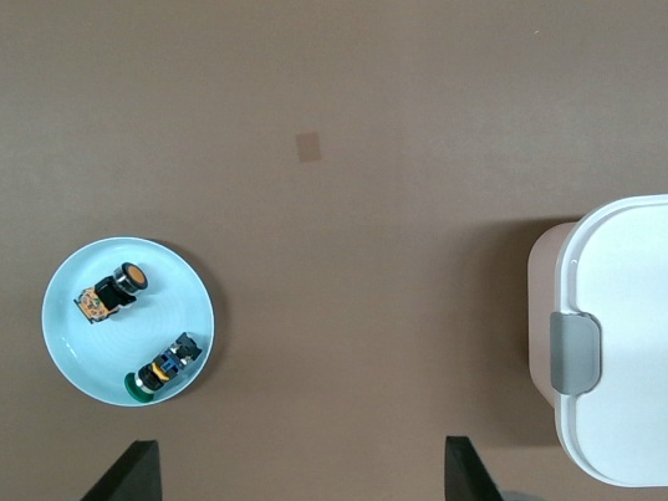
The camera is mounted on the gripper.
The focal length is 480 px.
which is deeper the surface at (366, 113) or the surface at (564, 277)

The surface at (366, 113)

What is the depth value of the surface at (347, 66)? No need to be exact.

51cm

Distance from the surface at (366, 113) to the surface at (544, 213)? No need to be exact.

22cm

Can you tell how far the surface at (574, 91) is from the camera? No need to be exact.

50cm

